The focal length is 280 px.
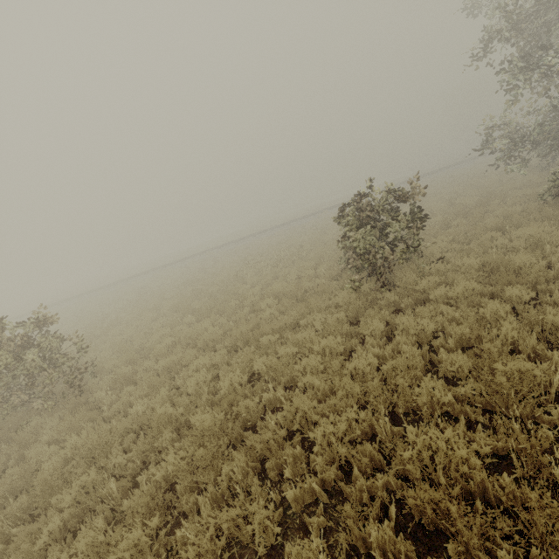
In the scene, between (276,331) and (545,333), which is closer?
(545,333)

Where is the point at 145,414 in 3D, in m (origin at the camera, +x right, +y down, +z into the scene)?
(-3.17, 3.19, 6.61)

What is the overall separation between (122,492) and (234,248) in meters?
24.3

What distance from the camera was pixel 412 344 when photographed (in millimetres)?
5801

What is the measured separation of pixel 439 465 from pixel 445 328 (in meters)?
3.01

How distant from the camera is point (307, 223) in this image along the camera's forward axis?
97.2 feet

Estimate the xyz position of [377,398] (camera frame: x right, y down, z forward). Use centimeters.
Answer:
(156, 189, 444)

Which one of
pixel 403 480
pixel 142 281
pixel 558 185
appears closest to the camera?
pixel 403 480

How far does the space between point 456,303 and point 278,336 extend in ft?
15.1

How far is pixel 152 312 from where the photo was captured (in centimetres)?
1464

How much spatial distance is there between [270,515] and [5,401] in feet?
29.0

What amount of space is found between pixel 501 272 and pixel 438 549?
639 centimetres

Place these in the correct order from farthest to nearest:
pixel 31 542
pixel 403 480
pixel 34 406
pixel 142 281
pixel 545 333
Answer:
1. pixel 142 281
2. pixel 34 406
3. pixel 545 333
4. pixel 31 542
5. pixel 403 480

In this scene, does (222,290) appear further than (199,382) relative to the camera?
Yes

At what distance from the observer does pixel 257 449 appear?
13.3ft

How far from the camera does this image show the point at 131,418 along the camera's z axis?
20.9ft

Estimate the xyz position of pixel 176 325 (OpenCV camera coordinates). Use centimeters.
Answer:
(-419, 187, 1141)

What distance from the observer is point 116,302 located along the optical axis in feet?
68.1

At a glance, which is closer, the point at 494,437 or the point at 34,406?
the point at 494,437

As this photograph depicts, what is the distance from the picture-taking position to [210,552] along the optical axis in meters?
3.23

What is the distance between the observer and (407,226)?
8.07 m

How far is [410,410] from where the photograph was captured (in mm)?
4434
